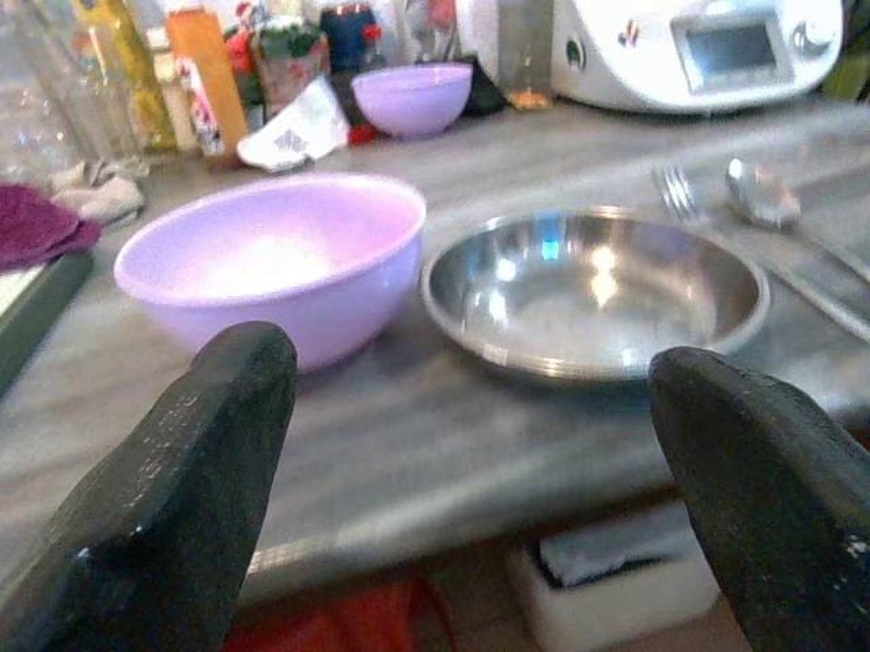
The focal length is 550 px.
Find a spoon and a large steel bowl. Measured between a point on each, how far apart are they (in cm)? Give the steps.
Spoon: at (763, 197), depth ≈ 36.8 cm
Large steel bowl: at (558, 295), depth ≈ 29.7 cm
Difference in the image plane ≈ 16.9 cm
Depth difference = 36.8 − 29.7 = 7.1 cm
Total distance = √(difference in the image plane² + depth difference²) = √(16.9² + 7.1²) = 18.3 cm
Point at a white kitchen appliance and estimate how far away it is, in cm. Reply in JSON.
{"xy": [635, 55], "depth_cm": 57.1}
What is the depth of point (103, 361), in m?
0.30
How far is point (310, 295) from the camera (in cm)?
21.3
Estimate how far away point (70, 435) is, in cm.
24.7
